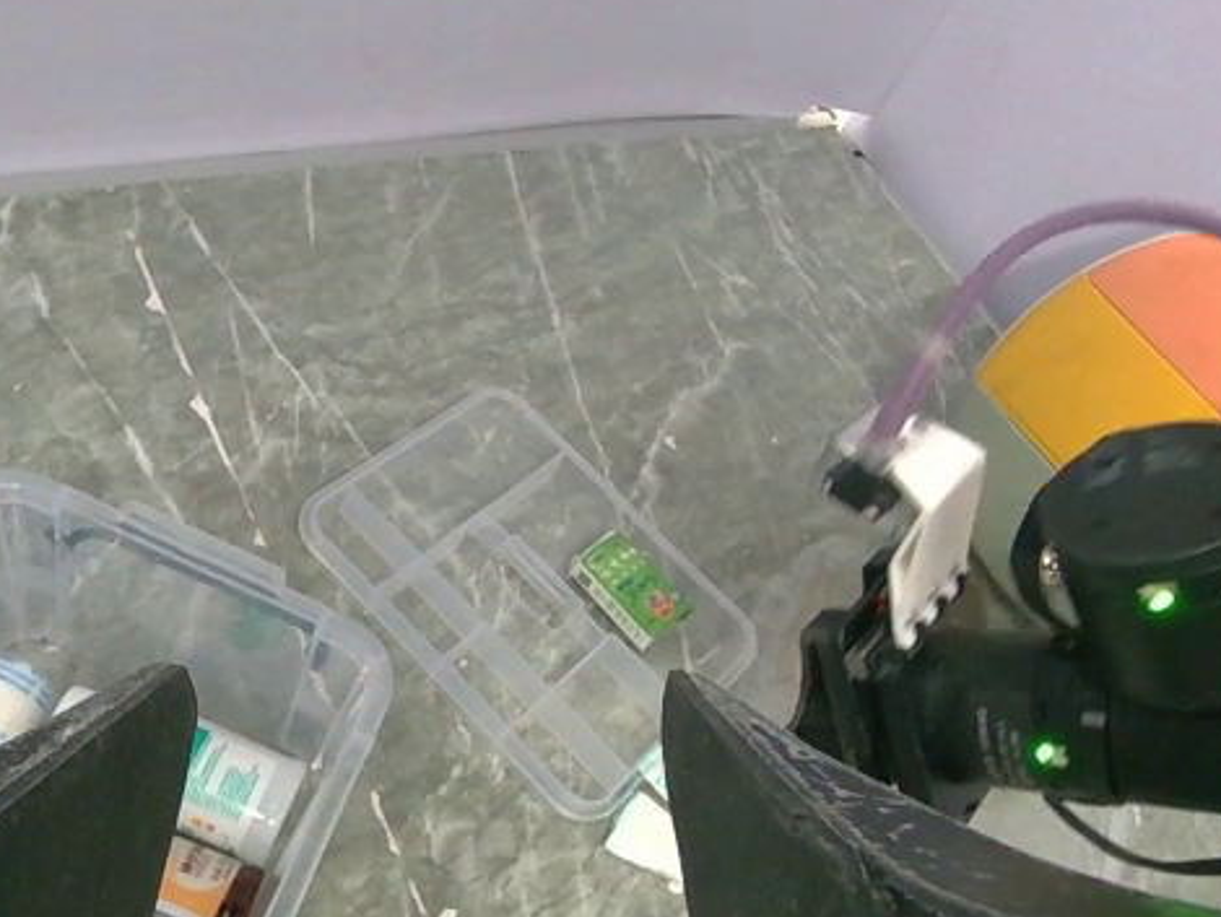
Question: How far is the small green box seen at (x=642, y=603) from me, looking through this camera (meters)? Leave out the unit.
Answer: 0.543

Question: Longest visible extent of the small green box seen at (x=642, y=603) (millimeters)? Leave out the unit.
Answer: 60

